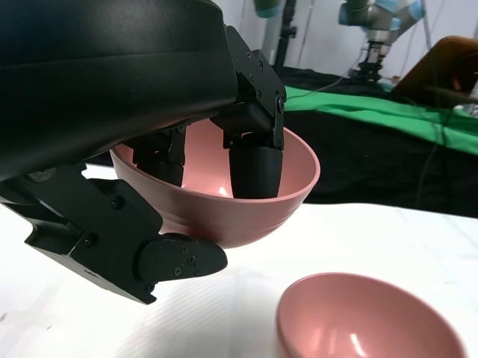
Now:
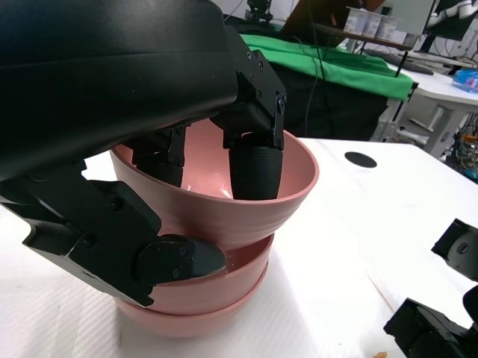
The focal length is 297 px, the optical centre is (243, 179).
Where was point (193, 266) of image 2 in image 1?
on the gripper
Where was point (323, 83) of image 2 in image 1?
[443, 149]
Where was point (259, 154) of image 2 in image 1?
moved
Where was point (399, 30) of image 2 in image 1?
out of view
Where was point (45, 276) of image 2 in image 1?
[205, 334]
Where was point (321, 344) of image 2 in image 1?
out of view
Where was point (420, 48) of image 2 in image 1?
out of view
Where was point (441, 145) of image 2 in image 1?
out of view
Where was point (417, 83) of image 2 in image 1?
out of view
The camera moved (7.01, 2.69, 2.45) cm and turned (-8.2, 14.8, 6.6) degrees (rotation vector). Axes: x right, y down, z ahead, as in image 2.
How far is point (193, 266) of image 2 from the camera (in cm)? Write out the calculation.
In image 1: it moves with the camera, so can't triangulate
Depth by eye ≈ 11.0 cm
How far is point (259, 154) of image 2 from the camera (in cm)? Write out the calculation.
In image 1: it moved, so can't triangulate
Depth by eye ≈ 12.7 cm
